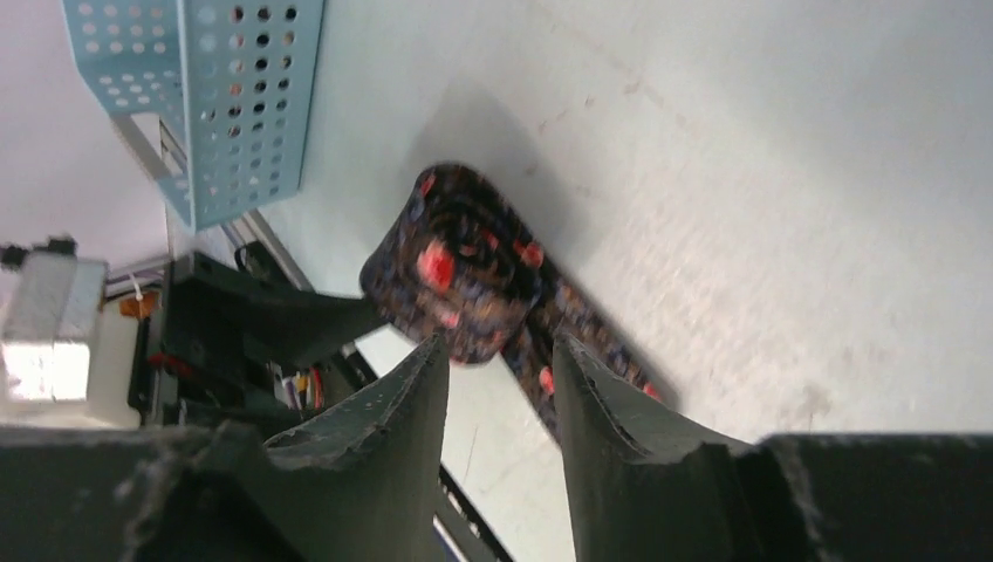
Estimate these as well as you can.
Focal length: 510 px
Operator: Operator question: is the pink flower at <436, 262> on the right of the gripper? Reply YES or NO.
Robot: NO.
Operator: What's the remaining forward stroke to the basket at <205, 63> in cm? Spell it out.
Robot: Eighteen centimetres.
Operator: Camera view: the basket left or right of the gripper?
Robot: Left.
